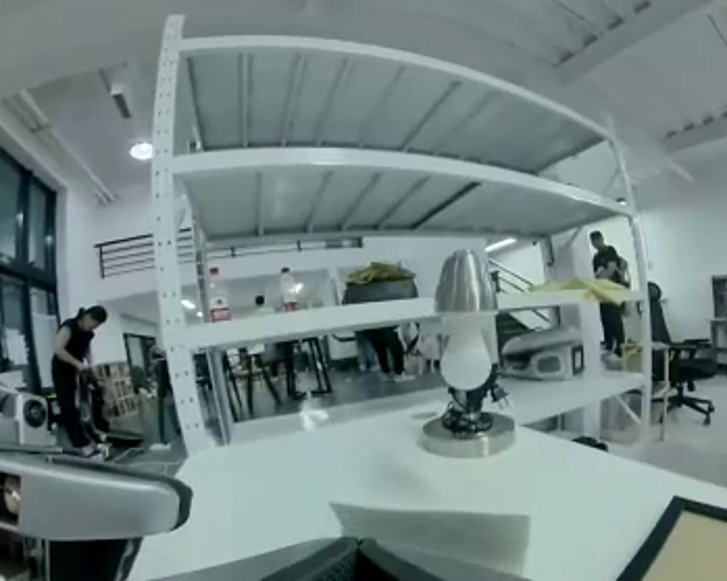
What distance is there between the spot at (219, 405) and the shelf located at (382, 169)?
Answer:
Approx. 994 millimetres
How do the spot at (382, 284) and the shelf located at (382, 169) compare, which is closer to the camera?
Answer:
The shelf located at (382, 169)
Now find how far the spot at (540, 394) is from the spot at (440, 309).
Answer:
Approx. 1109 millimetres
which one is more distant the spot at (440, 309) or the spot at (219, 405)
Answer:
The spot at (219, 405)
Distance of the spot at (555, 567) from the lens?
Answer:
Approx. 154 millimetres
